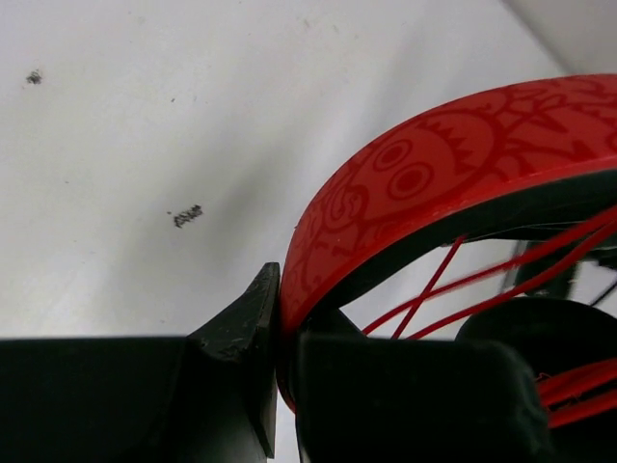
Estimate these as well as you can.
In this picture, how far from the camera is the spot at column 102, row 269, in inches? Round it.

About 13in from the camera.

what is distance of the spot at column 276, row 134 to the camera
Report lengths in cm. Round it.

I'd estimate 40cm.

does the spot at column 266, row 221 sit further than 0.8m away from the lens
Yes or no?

no

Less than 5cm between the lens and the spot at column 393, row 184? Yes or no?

no

